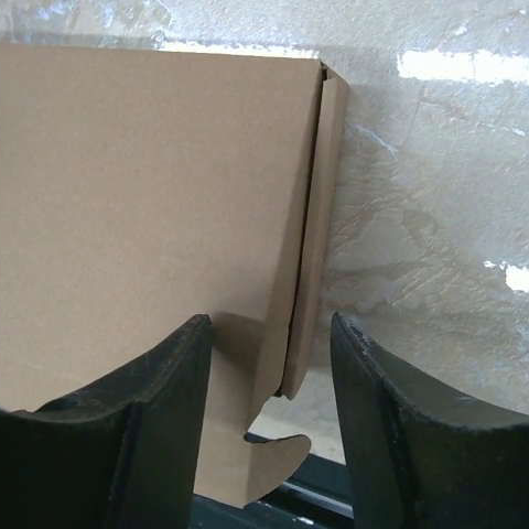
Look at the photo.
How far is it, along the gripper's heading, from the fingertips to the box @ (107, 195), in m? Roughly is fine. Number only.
0.05

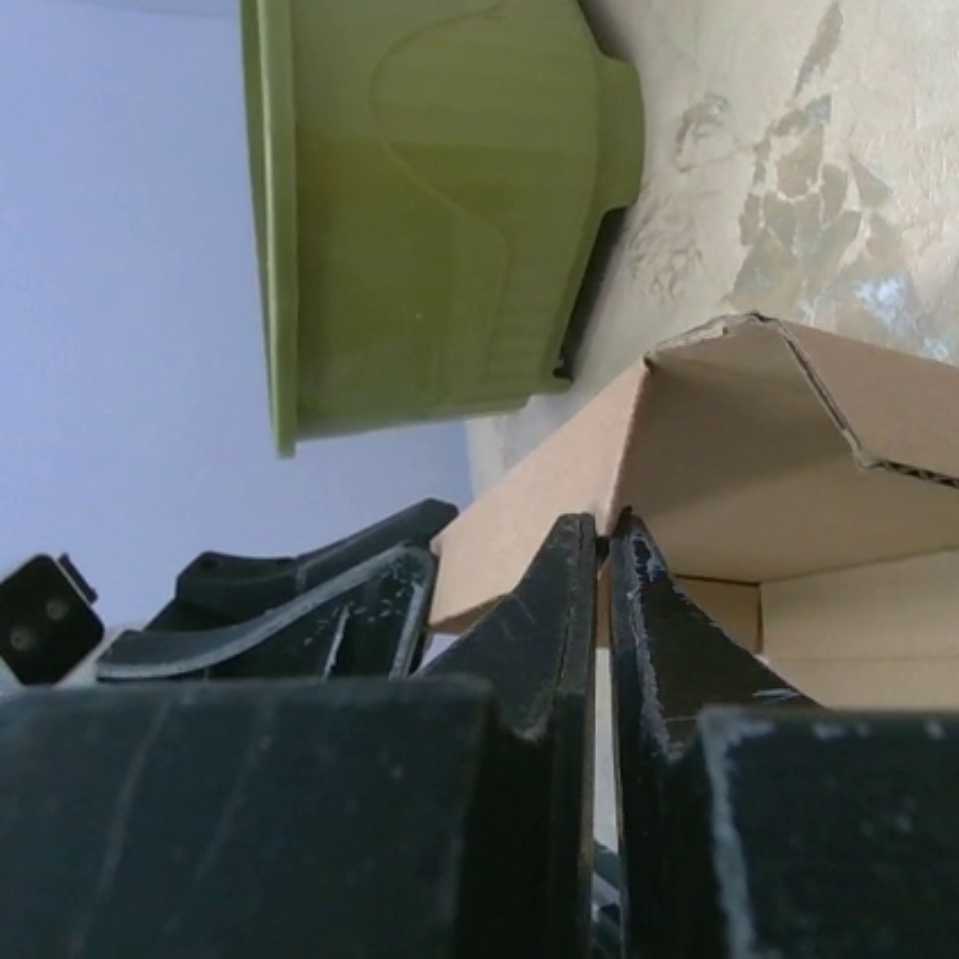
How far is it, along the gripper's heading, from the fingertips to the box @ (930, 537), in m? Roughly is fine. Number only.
0.05

